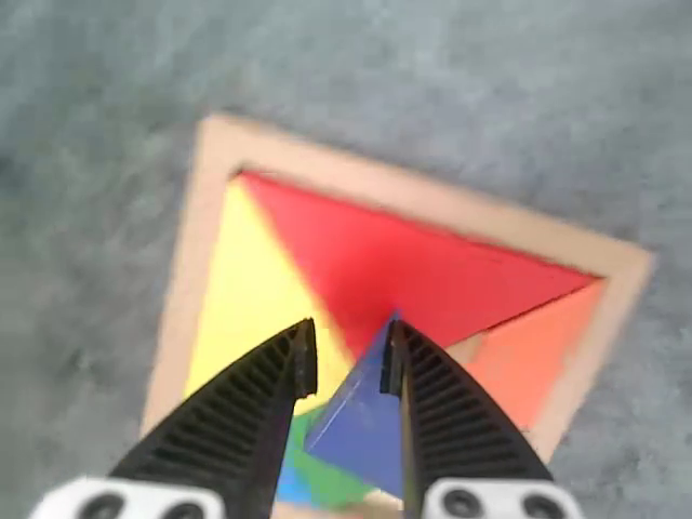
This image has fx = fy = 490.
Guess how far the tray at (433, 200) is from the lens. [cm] 12.9 centimeters
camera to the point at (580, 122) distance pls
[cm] 12.2 centimeters
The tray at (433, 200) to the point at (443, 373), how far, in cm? 4.6 centimeters
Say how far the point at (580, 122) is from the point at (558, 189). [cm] 1.7 centimeters
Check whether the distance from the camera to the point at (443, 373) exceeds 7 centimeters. yes
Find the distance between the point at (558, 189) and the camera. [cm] 12.7 centimeters
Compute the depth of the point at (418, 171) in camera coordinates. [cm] 12.6 centimeters
